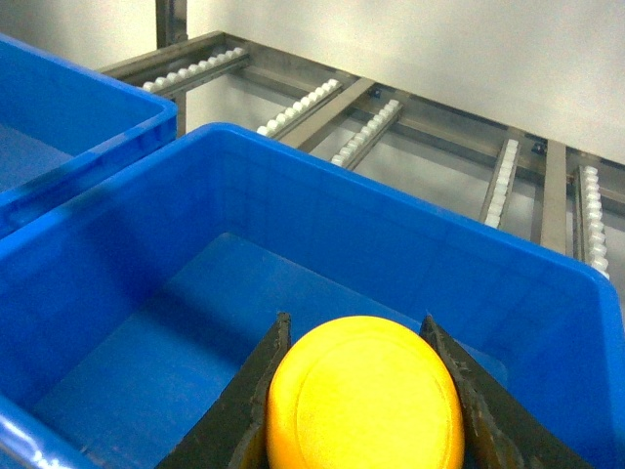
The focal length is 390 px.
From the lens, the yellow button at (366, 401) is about seven centimetres away.
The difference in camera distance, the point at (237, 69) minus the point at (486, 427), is one hundred centimetres.
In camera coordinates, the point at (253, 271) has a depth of forty-nine centimetres.
